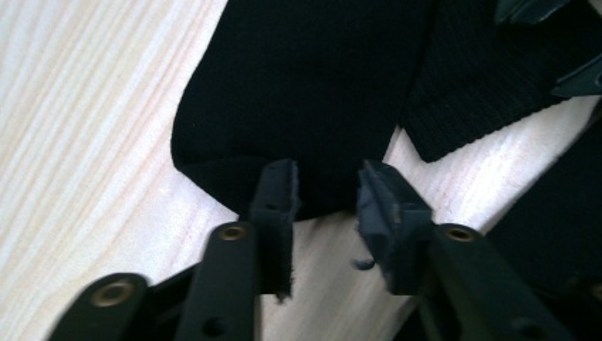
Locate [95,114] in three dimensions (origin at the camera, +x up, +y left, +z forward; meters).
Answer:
(0.025, 0.092, 0.138)

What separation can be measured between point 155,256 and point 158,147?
0.045 m

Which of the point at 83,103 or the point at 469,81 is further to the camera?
the point at 83,103

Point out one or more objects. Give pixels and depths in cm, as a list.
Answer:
- ribbed cuff (490, 78): 11.1 cm

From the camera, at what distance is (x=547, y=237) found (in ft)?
0.323

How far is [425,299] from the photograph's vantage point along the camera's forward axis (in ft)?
0.235

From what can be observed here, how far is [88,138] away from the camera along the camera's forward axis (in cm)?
13.7

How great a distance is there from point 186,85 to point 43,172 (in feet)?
0.254

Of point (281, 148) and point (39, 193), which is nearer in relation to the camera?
point (281, 148)

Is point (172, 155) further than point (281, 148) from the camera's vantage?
Yes

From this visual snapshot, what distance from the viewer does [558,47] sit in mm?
107

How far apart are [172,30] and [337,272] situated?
12.6 cm

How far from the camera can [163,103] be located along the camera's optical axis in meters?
0.133

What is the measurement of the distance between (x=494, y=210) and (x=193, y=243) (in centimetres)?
11.1

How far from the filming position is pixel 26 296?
0.425ft

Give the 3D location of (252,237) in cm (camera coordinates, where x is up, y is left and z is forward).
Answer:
(-1.5, 1.0, 6.7)

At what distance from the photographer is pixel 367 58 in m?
0.103

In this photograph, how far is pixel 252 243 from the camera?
6.5cm
